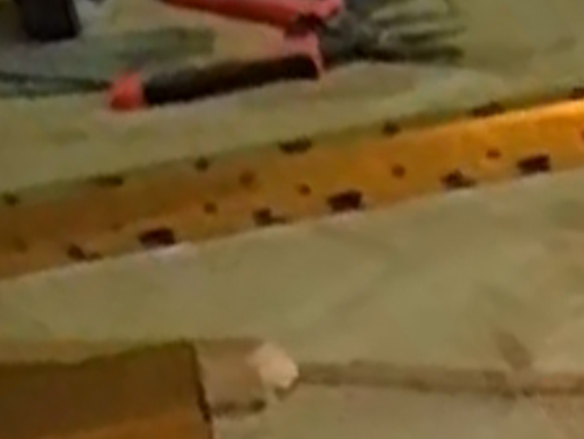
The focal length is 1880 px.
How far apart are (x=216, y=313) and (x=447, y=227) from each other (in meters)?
0.128

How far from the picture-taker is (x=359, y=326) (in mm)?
899

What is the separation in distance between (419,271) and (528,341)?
0.086m

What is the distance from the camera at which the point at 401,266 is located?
0.951 metres

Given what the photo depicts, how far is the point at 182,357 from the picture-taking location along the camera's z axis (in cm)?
84.4

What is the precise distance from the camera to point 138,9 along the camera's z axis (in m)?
1.177

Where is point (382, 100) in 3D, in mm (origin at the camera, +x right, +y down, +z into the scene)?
(51, -67, 1071)

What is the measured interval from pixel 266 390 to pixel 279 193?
5.47 inches

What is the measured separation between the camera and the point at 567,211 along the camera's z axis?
0.939 m

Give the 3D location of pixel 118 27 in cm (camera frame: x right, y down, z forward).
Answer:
(-10.7, -11.8, 116.8)

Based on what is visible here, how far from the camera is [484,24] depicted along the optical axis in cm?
111.4

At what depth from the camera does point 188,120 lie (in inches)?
42.80

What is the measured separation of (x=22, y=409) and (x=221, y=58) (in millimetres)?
363

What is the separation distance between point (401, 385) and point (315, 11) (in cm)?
32.6

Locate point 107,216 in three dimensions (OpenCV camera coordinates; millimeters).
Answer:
(-95, -1, 971)

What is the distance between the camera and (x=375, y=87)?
3.566 ft

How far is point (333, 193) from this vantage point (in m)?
0.963

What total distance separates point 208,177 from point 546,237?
17.9 centimetres
